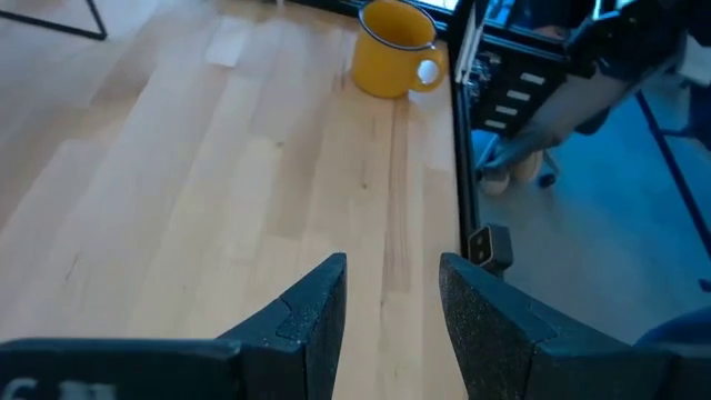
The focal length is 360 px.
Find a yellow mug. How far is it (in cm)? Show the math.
Location: (376, 60)
Edges: (354, 48), (437, 48)
Apparent size = 437 - 354 = 83 px
True size ≈ 11.5 cm
Depth = focal length * true size / apparent size = 360 * 11.5 / 83 = 49.9 cm
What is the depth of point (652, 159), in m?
2.030
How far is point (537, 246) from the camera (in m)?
1.539
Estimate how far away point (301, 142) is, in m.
0.473
